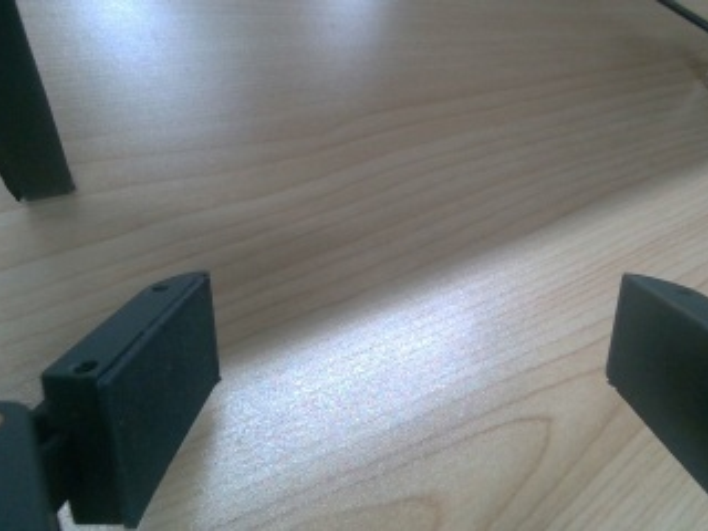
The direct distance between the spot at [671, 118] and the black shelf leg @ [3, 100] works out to 29.2 cm.
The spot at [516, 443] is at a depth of 12.0 cm.
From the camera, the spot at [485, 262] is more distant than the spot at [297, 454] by 4.9 cm.
